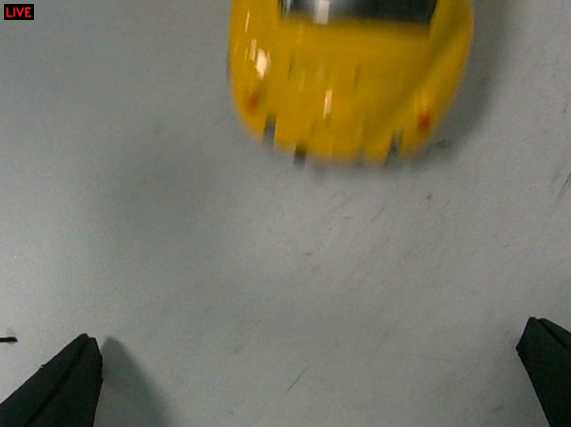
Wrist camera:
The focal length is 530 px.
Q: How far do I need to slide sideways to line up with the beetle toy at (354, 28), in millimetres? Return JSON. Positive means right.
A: {"right_mm": 10}
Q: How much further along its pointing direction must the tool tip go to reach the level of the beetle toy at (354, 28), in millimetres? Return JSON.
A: {"result_mm": 16}
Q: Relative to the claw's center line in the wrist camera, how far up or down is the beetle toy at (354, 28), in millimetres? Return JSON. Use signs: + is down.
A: {"down_mm": -55}
